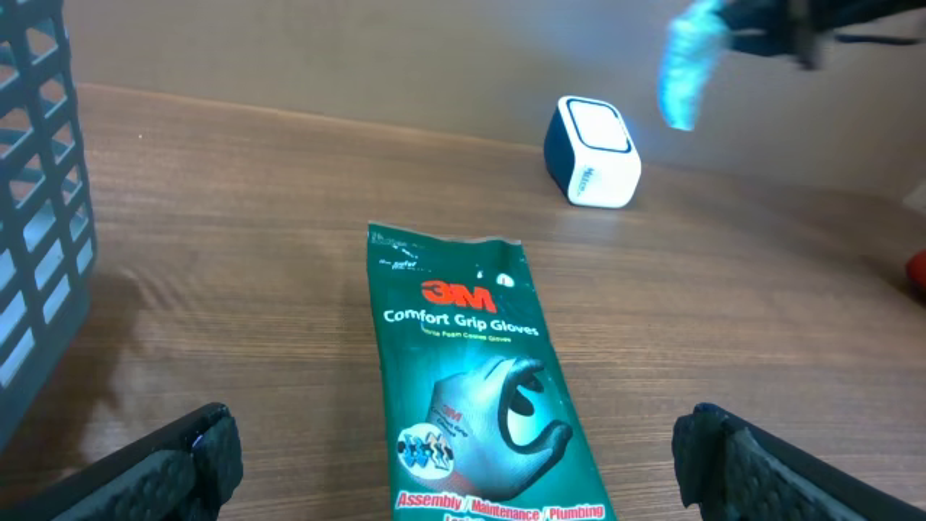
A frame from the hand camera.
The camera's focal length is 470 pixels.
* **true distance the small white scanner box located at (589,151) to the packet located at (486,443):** 37.3 centimetres.
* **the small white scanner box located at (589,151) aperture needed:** 11.5 centimetres.
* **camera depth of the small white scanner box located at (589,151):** 52.5 centimetres.
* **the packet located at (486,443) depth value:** 25.4 centimetres.
